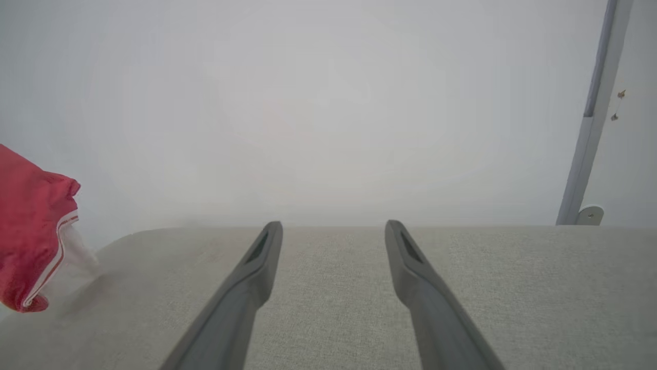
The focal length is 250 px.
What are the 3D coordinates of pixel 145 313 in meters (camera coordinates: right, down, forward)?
(-0.246, 0.174, 0.334)

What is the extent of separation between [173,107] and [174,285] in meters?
0.403

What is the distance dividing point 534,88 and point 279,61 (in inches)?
17.04

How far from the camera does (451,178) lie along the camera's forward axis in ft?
1.610

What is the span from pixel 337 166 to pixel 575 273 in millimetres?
392

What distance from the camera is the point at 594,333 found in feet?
0.682

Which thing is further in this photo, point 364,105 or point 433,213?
point 433,213

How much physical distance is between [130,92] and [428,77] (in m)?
0.655

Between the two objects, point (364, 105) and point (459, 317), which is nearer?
point (459, 317)

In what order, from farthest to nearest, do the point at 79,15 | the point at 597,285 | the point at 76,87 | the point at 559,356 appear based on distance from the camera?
the point at 76,87 > the point at 79,15 > the point at 597,285 > the point at 559,356

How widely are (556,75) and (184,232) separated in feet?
2.400

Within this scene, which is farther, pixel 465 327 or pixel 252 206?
pixel 252 206

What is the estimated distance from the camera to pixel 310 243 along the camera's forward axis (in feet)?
1.324

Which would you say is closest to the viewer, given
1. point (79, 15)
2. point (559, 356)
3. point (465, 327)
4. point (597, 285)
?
point (465, 327)

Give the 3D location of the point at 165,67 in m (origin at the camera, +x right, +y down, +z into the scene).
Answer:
(-0.347, -0.251, 0.535)

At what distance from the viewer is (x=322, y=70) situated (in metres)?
0.462

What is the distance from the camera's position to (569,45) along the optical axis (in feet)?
1.182

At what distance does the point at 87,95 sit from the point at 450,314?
88.7 cm

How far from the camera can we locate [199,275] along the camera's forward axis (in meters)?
0.384

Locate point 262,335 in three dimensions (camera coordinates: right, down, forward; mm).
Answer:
(-70, 160, 268)

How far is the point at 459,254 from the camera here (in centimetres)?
32.3

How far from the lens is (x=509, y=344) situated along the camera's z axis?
0.215 meters

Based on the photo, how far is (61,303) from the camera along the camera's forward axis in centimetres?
39.9
